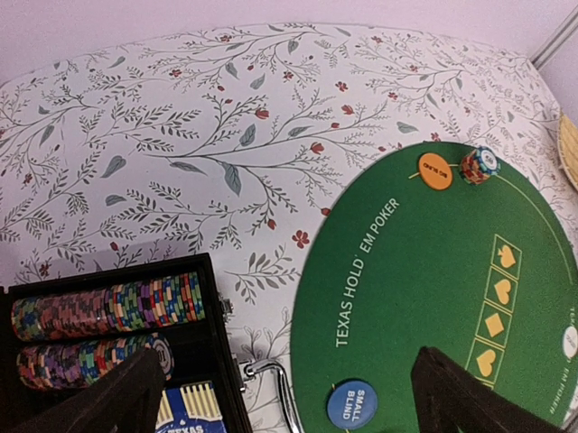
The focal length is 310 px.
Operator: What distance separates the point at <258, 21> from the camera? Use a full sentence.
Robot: The distance between the lens and the point at <258, 21> is 39.2 centimetres.
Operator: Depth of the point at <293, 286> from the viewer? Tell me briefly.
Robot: The scene depth at the point at <293, 286> is 27.5 centimetres.
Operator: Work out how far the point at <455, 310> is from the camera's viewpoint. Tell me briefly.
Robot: The scene depth at the point at <455, 310> is 28.8 centimetres.
